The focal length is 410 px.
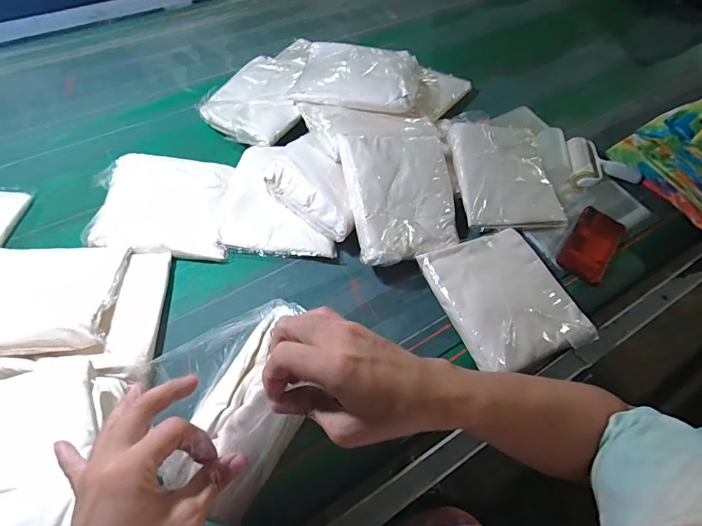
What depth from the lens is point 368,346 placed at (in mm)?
282

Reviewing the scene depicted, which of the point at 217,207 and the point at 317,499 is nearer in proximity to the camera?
the point at 317,499

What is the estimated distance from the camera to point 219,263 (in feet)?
2.258

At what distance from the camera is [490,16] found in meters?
1.025

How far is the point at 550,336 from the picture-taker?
61.0 cm

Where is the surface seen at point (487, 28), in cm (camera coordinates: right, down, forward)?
(34.3, -58.9, 103.3)

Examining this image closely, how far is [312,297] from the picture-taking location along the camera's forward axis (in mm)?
668

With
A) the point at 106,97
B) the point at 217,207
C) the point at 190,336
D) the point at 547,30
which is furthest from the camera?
the point at 547,30

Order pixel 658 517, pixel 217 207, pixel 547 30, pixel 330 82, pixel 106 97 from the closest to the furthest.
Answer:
pixel 658 517 → pixel 217 207 → pixel 330 82 → pixel 106 97 → pixel 547 30

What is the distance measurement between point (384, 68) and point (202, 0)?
67.4 centimetres

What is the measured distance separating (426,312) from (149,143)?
0.645m

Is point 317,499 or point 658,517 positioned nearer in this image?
point 658,517

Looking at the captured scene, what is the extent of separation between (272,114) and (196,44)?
38.2cm

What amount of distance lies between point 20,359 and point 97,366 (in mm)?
95

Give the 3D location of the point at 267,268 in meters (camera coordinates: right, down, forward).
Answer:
(-0.140, 0.010, 0.685)

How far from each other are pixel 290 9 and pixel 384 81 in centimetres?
57.0

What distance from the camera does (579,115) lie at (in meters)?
1.030

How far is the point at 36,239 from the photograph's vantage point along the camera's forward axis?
2.304ft

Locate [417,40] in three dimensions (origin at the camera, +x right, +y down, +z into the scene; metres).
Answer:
(0.173, -0.580, 1.073)

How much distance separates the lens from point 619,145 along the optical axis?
0.867 metres

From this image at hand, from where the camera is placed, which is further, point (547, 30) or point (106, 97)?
point (547, 30)

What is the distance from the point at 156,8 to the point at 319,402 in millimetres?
1253

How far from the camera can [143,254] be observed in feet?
2.168
